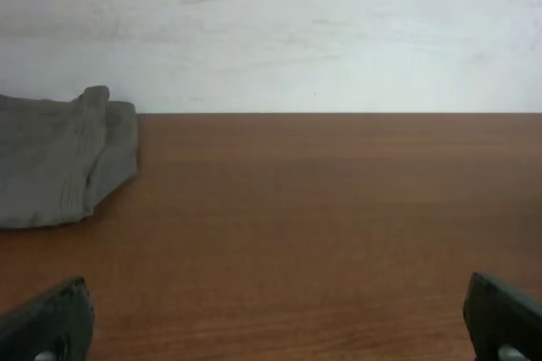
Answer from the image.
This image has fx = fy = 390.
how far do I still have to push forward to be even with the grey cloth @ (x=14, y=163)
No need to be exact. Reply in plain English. Around 30cm to go.
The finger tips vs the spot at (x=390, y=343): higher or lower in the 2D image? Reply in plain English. In the 2D image, the finger tips appear higher than the spot at (x=390, y=343).
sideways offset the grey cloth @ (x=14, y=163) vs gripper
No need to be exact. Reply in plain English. Just about 29cm to the left.
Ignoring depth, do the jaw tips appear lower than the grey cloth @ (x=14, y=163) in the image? Yes.
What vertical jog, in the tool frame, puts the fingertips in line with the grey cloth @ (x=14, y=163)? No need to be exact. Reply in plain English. Shift 11cm down.
